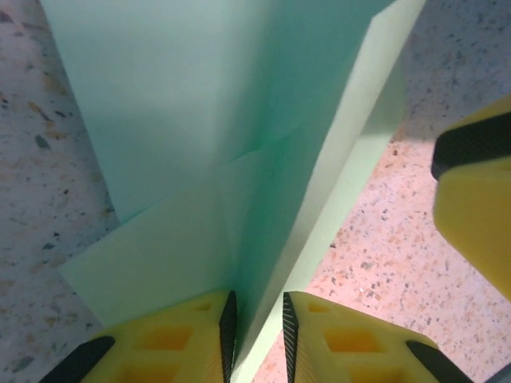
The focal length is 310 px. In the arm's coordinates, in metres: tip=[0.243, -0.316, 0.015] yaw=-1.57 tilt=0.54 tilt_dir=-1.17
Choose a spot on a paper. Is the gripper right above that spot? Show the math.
Paper: at (208, 99)
Spot straight below the gripper: (259, 305)
Offset right in the image: about -0.011 m
Offset up in the image: about 0.059 m
Image right, in the arm's axes = (cos(yaw), sin(yaw)) = (cos(-1.57), sin(-1.57)) = (0.001, -1.000)
Image up, in the arm's axes = (-sin(yaw), cos(yaw)) = (1.000, 0.001)
Move = offset right * image right + offset up * image up = -0.011 * (0.001, -1.000) + 0.059 * (1.000, 0.001) = (0.059, 0.011) m
Goal = tip + move = (0.243, -0.316) + (0.059, 0.011) = (0.302, -0.305) m
Length of the move = sqrt(0.059^2 + 0.011^2) = 0.060 m
Lined up (within 0.02 m)? 0.060 >= 0.02, so no
